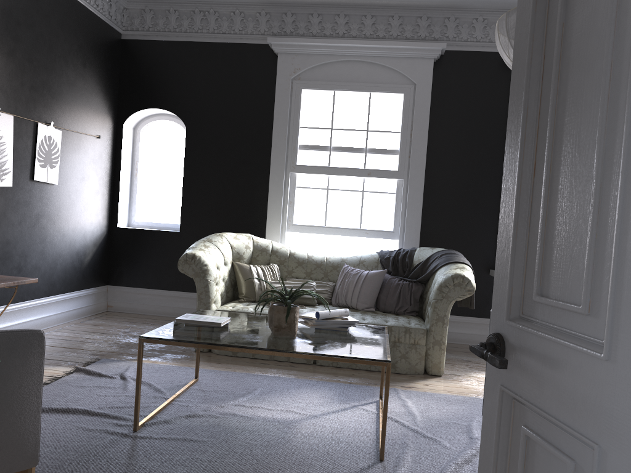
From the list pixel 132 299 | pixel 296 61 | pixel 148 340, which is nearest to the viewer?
pixel 148 340

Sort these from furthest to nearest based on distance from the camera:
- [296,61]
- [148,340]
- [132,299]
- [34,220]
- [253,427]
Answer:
1. [132,299]
2. [296,61]
3. [34,220]
4. [253,427]
5. [148,340]

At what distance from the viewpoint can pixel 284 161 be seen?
6580mm

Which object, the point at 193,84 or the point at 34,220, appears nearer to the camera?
the point at 34,220

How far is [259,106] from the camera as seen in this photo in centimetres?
674

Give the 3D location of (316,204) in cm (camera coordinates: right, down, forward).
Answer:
(1, -53, 666)

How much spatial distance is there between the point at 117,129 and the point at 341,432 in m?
5.18

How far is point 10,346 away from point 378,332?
2370mm

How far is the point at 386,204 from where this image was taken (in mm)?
6566

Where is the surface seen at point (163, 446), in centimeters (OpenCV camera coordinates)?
(-83, 109, 299)

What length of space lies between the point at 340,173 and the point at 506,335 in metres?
5.29

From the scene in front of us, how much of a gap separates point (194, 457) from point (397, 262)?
3.48 meters

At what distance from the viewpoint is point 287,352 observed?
306 cm

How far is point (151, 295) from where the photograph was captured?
22.8ft

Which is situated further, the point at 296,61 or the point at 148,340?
the point at 296,61

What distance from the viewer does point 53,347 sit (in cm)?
498

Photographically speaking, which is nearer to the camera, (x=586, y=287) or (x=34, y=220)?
(x=586, y=287)

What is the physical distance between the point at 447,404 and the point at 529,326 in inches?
119

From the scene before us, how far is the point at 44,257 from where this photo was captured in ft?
18.5

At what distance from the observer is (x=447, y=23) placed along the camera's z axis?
20.9 feet

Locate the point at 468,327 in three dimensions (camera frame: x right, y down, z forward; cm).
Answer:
(182, 96, 650)

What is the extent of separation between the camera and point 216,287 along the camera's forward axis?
17.5 ft

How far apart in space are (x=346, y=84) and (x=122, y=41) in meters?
2.92
